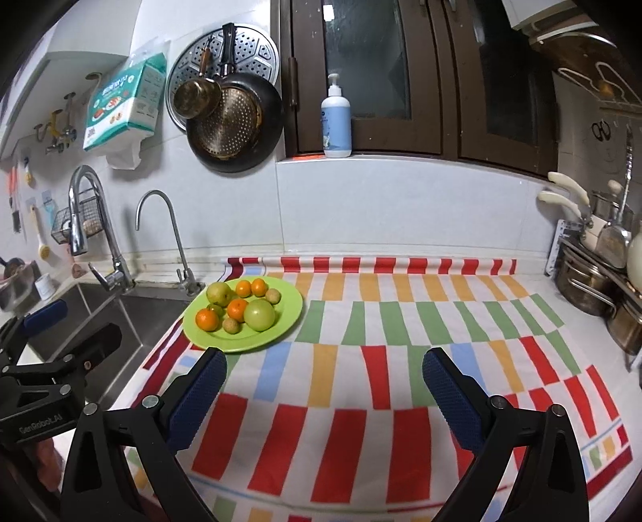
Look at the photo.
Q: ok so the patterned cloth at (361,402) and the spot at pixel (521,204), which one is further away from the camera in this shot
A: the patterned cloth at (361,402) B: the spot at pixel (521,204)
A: B
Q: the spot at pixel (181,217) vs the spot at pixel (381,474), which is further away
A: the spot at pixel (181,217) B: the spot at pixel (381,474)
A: A
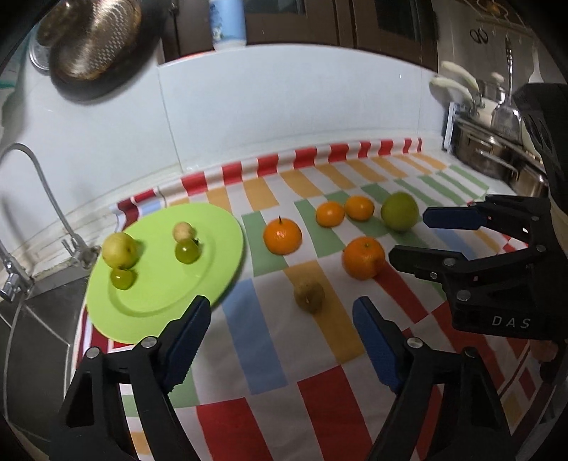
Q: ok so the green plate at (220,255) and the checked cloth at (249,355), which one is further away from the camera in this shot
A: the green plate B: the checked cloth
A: A
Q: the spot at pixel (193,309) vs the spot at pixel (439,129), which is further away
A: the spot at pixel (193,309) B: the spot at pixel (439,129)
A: B
